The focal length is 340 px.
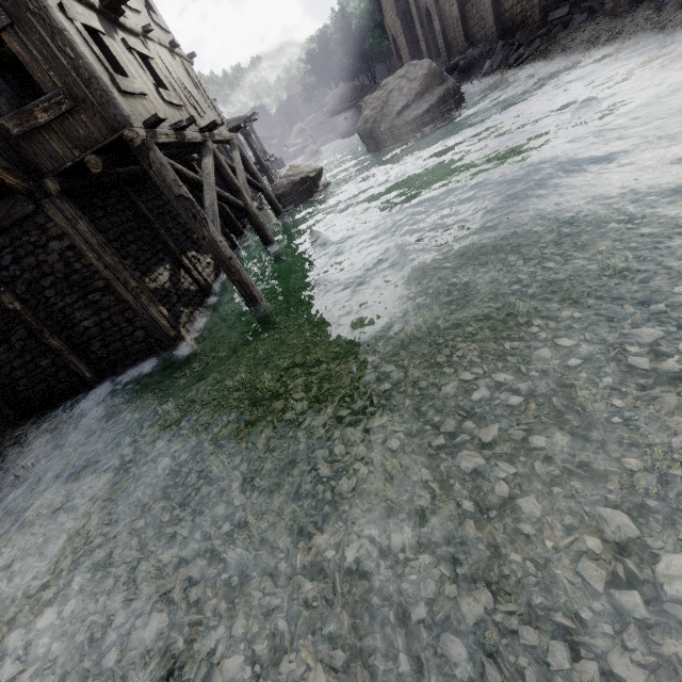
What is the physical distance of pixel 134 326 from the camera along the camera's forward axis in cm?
841

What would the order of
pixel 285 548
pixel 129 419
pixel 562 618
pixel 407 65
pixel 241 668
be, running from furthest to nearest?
pixel 407 65
pixel 129 419
pixel 285 548
pixel 241 668
pixel 562 618

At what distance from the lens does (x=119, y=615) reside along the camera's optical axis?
372 centimetres

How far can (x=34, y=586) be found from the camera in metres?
4.54

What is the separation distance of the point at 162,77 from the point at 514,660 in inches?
532

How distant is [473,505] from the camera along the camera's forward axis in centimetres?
318

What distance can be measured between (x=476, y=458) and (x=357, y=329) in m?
3.50

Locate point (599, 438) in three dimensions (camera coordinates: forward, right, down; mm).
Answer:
(3186, 2414, 911)

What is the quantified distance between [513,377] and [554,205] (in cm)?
492

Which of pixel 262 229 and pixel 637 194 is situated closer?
pixel 637 194

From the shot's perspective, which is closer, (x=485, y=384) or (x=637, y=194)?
(x=485, y=384)

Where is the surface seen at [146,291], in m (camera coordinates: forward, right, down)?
(8.18, -4.66, -1.19)

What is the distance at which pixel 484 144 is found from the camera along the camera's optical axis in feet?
41.1

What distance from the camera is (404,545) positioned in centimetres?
317

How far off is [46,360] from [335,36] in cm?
5925

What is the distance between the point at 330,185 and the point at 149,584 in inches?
807

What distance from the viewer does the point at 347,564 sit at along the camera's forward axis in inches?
127

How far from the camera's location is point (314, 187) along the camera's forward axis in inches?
815

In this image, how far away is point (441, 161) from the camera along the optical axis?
1374cm

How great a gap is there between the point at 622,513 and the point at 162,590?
4537 mm

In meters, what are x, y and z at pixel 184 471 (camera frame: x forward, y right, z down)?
(5.31, -2.43, 2.03)

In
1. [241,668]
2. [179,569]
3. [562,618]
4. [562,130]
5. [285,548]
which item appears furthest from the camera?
[562,130]
